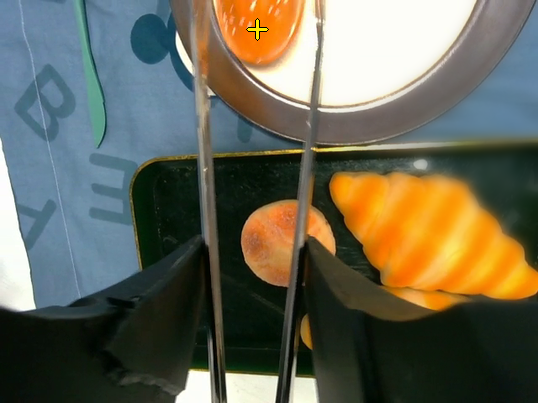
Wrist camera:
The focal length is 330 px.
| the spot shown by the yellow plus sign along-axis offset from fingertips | 12.5 cm |
